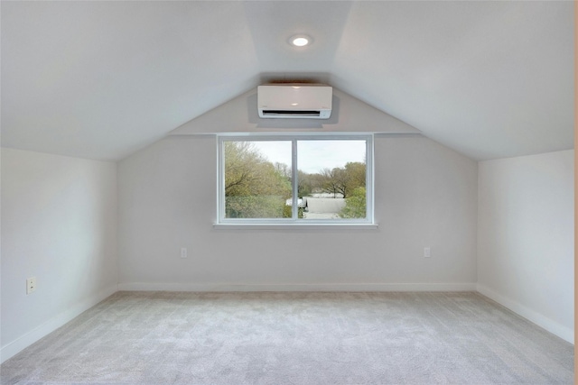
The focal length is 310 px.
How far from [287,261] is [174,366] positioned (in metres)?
1.70

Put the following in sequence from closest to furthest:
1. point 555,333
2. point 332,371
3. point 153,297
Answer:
1. point 332,371
2. point 555,333
3. point 153,297

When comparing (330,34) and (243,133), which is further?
(243,133)

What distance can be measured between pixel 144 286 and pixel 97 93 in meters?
2.25

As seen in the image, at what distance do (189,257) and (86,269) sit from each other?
97 centimetres

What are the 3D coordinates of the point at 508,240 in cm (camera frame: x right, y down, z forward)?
(211, 46, 295)

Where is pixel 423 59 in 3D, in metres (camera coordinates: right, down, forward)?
(0.89, -0.89, 2.04)

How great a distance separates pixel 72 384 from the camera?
179cm

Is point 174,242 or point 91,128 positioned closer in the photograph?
point 91,128

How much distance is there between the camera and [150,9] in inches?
62.7

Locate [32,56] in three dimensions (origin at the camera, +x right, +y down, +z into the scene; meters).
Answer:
(-1.25, -0.67, 1.50)

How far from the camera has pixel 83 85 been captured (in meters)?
1.90

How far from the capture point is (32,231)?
7.54 ft

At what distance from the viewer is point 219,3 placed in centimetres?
174

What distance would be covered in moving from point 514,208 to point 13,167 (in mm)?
4096

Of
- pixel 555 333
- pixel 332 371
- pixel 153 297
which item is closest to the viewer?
pixel 332 371

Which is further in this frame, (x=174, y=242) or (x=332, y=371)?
(x=174, y=242)

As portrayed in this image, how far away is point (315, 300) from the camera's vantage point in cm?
312

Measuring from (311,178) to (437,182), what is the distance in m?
1.41

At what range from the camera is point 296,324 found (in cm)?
258

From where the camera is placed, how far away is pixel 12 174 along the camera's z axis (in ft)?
6.95

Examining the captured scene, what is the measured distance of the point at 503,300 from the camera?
117 inches

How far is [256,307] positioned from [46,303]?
1709 mm
